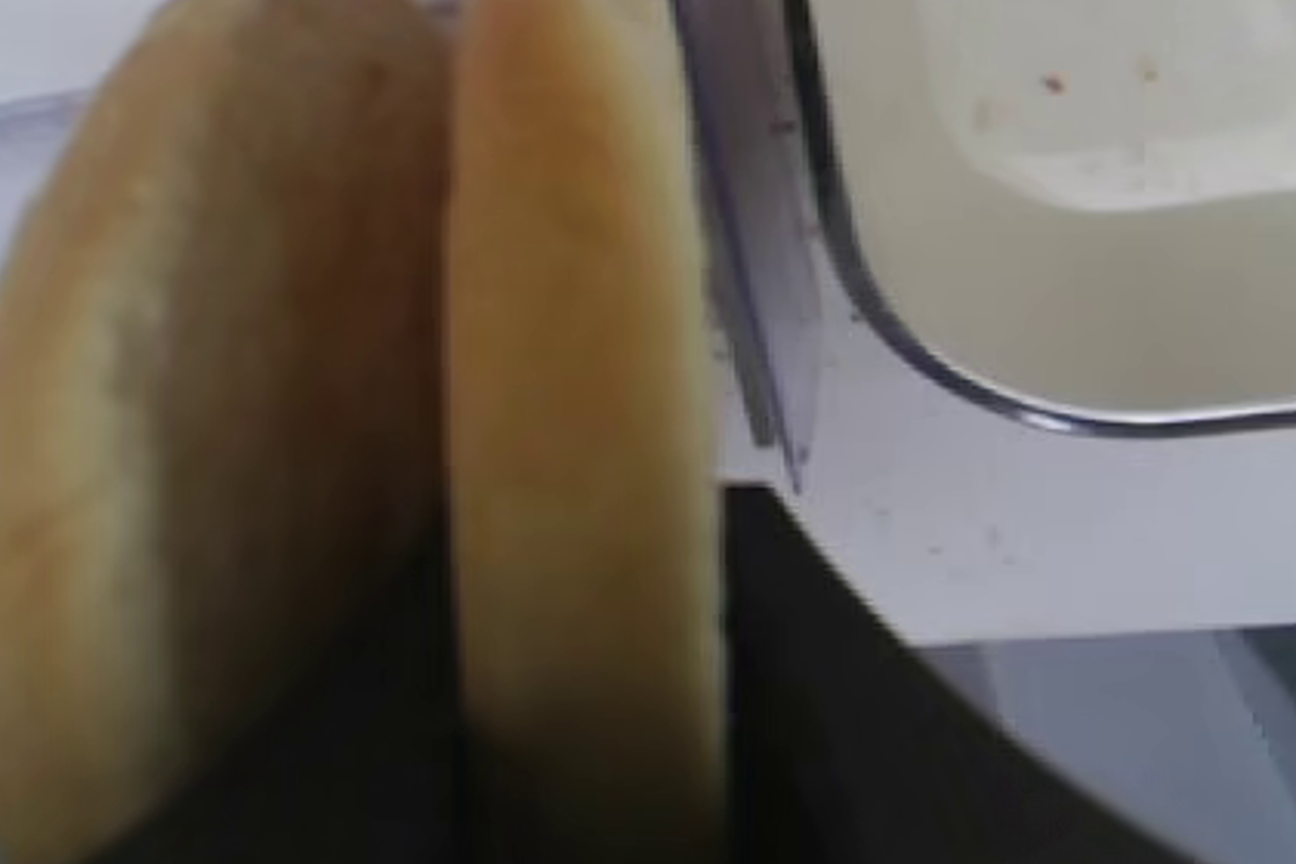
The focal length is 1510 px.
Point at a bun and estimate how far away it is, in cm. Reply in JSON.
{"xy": [578, 334], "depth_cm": 7.9}
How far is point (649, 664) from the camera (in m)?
0.08
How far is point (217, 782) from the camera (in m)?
0.08
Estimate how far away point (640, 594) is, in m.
0.08
